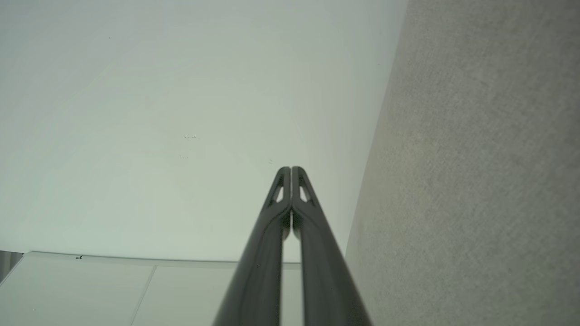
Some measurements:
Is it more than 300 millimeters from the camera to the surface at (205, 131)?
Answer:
yep
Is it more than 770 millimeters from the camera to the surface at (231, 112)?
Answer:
nope
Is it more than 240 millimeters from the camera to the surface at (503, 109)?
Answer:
nope
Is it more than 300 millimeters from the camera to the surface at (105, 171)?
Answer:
yep
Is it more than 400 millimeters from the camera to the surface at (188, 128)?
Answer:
yep
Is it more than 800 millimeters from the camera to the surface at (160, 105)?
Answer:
nope
